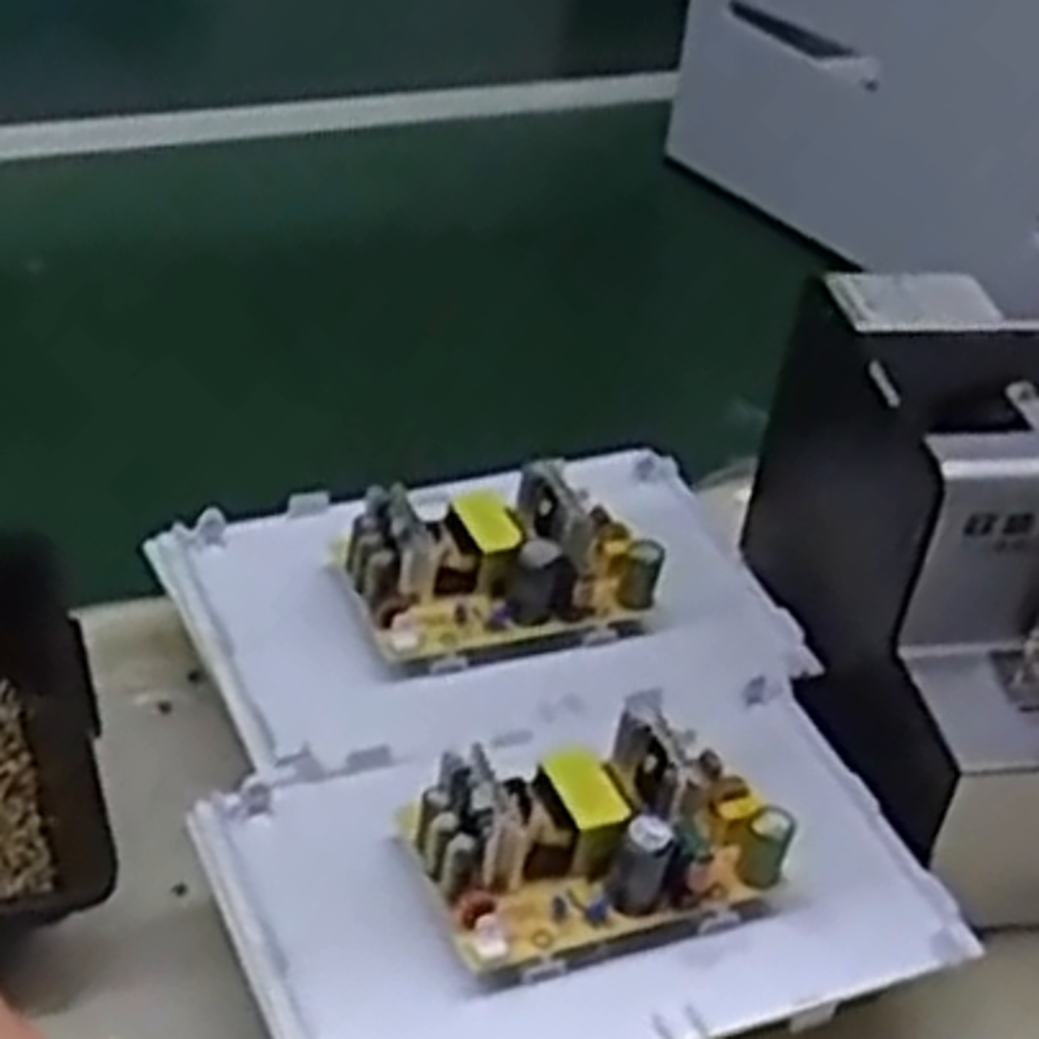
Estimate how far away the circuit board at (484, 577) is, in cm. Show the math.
Edge pixels: (358, 601), (661, 543)
Actual span ~ 10.5 cm
Span in pixels = sqrt((661 - 358)**2 + (601 - 543)**2) = 309 px
Focal length ~ 1780 px
Depth = focal length * actual span / span in pixels = 1780 * 10.5 / 309 = 60.5 cm
